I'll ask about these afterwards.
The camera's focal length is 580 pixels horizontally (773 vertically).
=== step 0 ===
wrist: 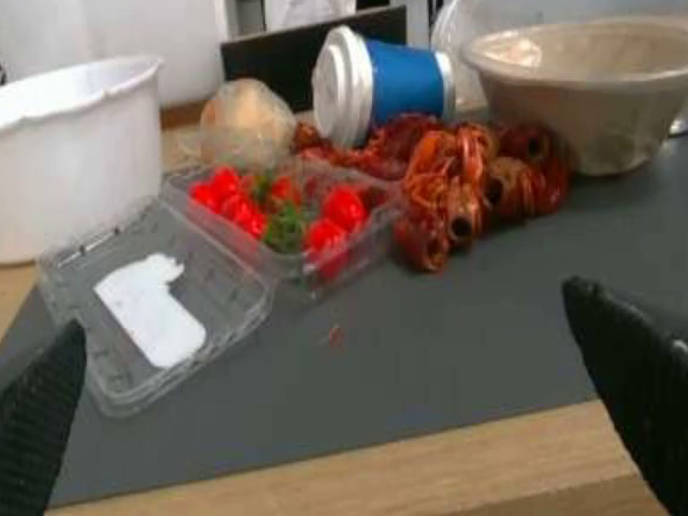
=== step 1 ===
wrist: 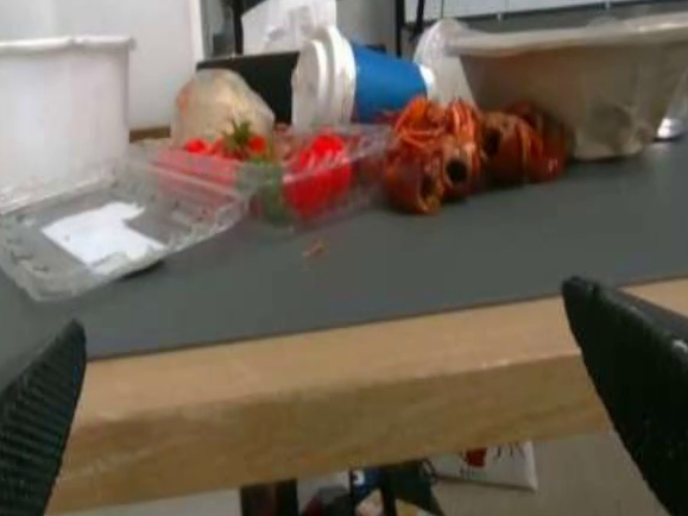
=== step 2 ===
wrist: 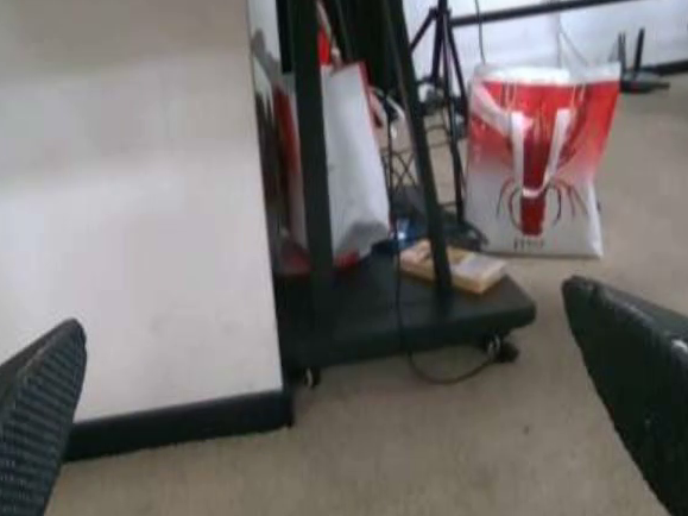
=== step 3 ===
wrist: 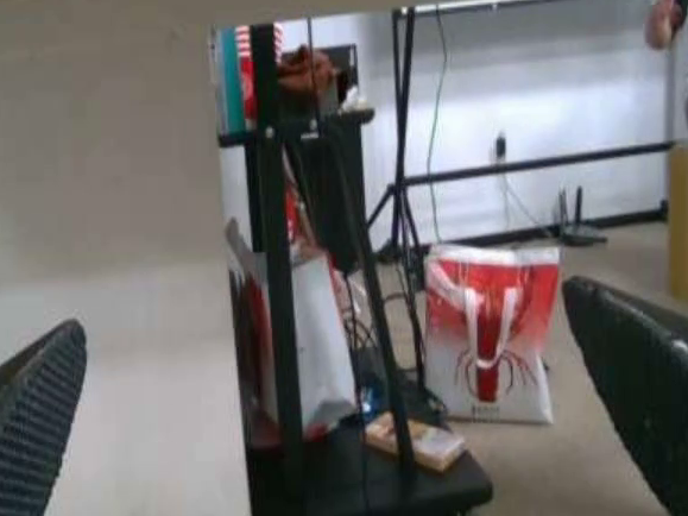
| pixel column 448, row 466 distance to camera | 108.7 cm |
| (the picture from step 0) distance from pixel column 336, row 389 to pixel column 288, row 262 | 6.8 cm |
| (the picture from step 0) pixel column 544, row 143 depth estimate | 43.4 cm |
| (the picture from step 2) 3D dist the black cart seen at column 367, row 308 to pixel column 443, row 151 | 123.2 cm |
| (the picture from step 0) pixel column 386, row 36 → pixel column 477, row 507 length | 56.3 cm |
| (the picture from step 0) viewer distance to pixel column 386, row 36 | 71.3 cm |
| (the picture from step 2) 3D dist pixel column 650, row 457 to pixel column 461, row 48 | 292.7 cm |
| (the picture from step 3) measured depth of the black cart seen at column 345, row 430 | 122.6 cm |
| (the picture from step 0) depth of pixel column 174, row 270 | 38.3 cm |
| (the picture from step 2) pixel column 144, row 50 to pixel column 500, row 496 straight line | 62.2 cm |
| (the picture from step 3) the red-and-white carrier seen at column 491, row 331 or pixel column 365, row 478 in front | Pixel column 365, row 478 |
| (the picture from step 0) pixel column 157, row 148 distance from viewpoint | 50.9 cm |
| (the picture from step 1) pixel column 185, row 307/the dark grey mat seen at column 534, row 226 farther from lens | The dark grey mat seen at column 534, row 226 |
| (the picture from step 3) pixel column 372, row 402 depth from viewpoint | 130.9 cm |
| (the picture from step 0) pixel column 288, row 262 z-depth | 32.2 cm |
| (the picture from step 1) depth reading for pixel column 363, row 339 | 18.8 cm |
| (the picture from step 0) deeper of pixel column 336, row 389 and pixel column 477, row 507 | Pixel column 336, row 389 |
